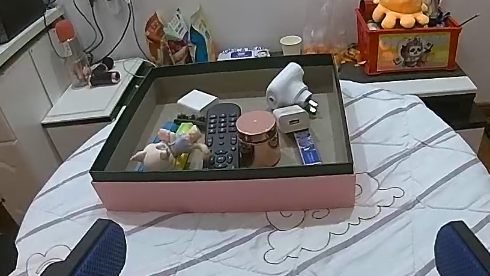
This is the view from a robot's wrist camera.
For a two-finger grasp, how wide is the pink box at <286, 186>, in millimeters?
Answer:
300 mm
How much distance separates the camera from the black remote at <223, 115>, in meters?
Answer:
0.474 m
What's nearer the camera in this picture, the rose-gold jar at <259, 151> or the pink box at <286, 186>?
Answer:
The pink box
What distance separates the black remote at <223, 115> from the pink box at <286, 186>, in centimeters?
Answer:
15.8 cm
